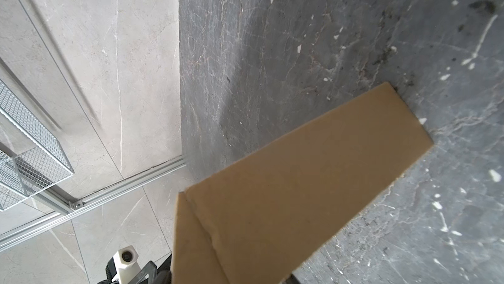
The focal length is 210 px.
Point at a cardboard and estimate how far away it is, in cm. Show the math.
Pixel: (276, 215)
Opposite edges: (241, 159), (316, 249)
Size in the image = √((316 - 241)² + (249 - 159)²) = 117 px
Real size ≈ 5.2 cm
Distance = focal length · real size / size in the image = 210 · 5.2 / 117 = 9.3 cm
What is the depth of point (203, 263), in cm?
8.2
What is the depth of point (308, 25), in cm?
18.1
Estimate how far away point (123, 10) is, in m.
0.364
